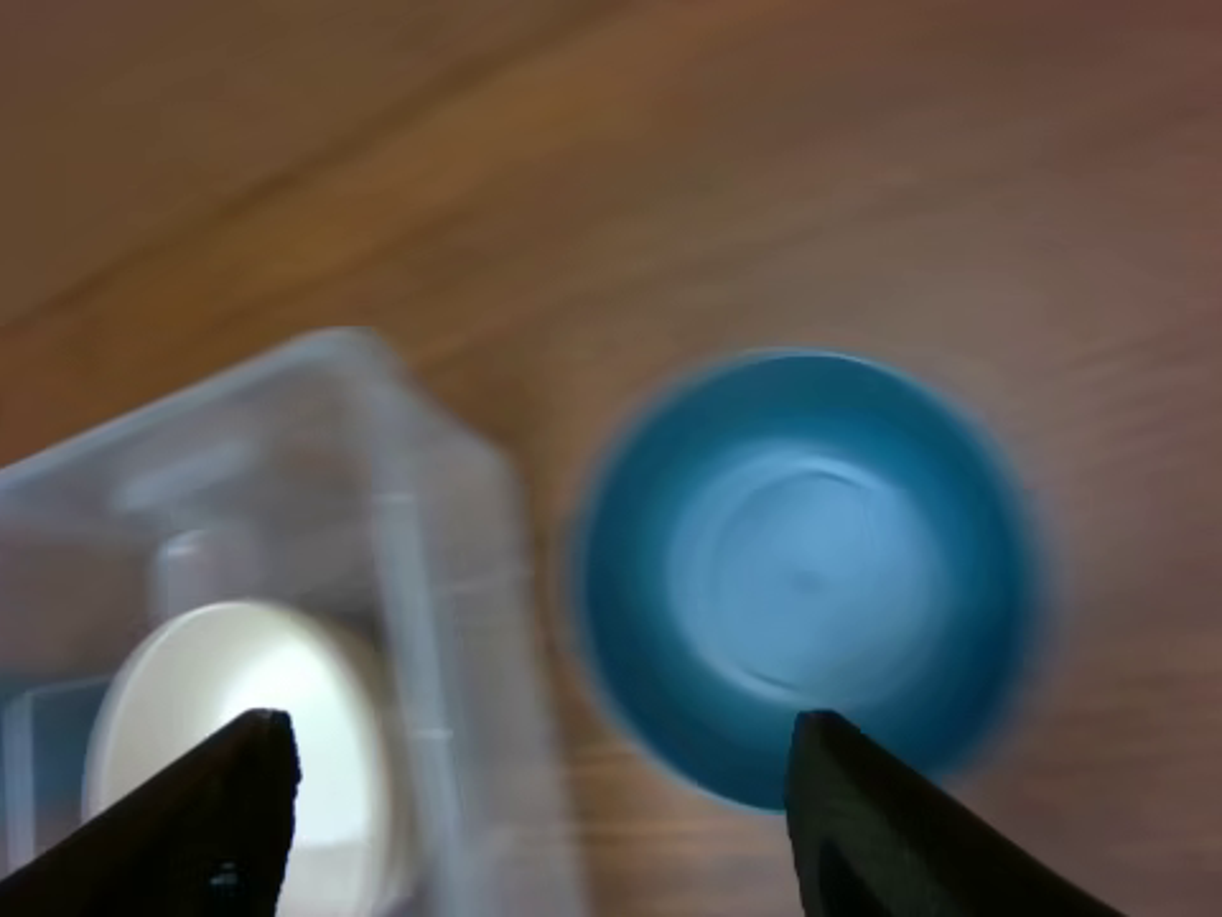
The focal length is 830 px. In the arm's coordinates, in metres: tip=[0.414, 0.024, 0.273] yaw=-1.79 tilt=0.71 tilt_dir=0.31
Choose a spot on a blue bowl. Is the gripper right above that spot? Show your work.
Blue bowl: at (803, 576)
Going straight down, the gripper lands at: (799, 641)
Gap right in the picture ≈ 0.002 m
Gap up in the picture ≈ 0.027 m
Picture right, in the arm's axes = (cos(yaw), sin(yaw)) = (cos(-1.79), sin(-1.79)) = (-0.217, -0.976)
Picture up, in the arm's axes = (-sin(yaw), cos(yaw)) = (0.976, -0.217)
Move = gap right · picture right + gap up · picture up = 0.002 · (-0.217, -0.976) + 0.027 · (0.976, -0.217) = (0.026, -0.008) m
Goal = tip + move = (0.414, 0.024) + (0.026, -0.008) = (0.440, 0.016) m
Distance to move = √(0.026² + (-0.008)²) = 0.027 m
Lined up (within 0.02 m)? 0.027 ≥ 0.02, so no
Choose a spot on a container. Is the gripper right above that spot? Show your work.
Container: at (294, 487)
Going straight down, the gripper lands at: (799, 641)
Gap right in the picture ≈ -0.253 m
Gap up in the picture ≈ 0.076 m
Picture right, in the arm's axes = (cos(yaw), sin(yaw)) = (cos(-1.79), sin(-1.79)) = (-0.217, -0.976)
Picture up, in the arm's axes = (-sin(yaw), cos(yaw)) = (0.976, -0.217)
Move = gap right · picture right + gap up · picture up = -0.253 · (-0.217, -0.976) + 0.076 · (0.976, -0.217) = (0.129, 0.230) m
Goal = tip + move = (0.414, 0.024) + (0.129, 0.230) = (0.543, 0.254) m
Distance to move = √(0.129² + 0.230²) = 0.264 m
Lined up (within 0.02 m)? 0.264 ≥ 0.02, so no
